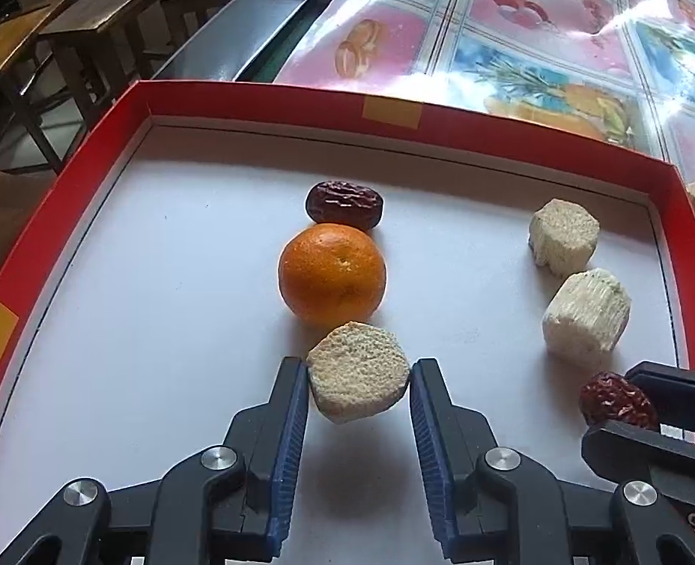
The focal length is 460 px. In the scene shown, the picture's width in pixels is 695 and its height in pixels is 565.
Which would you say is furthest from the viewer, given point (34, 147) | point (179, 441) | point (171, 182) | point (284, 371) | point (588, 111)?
point (34, 147)

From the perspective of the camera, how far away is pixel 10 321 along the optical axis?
14.2cm

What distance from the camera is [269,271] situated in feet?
0.55

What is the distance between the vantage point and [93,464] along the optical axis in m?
0.13

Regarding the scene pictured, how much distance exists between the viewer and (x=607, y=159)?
0.577ft

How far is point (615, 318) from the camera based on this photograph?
130mm

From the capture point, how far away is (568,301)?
13.5 centimetres

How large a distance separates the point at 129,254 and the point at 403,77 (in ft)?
0.56

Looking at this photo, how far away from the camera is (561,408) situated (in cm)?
13.9

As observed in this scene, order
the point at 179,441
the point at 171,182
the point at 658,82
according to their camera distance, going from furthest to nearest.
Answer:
the point at 658,82 → the point at 171,182 → the point at 179,441

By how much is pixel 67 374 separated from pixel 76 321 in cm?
2.2

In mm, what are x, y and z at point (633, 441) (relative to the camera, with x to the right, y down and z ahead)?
(68, 39, 91)

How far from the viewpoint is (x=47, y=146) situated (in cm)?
107.3

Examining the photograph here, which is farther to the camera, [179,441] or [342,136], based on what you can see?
[342,136]

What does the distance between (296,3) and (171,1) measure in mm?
919

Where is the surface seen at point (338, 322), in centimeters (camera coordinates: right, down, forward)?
(-0.3, 1.2, 13.9)

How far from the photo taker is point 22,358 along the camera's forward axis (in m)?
0.15

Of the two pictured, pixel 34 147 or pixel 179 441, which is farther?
pixel 34 147

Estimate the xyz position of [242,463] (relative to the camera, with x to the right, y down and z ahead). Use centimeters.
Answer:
(-1.9, 3.3, 7.9)

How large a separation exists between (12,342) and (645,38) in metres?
0.47

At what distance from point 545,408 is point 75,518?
0.447 feet

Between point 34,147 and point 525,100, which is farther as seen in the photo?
point 34,147

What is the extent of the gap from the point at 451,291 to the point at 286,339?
61 millimetres
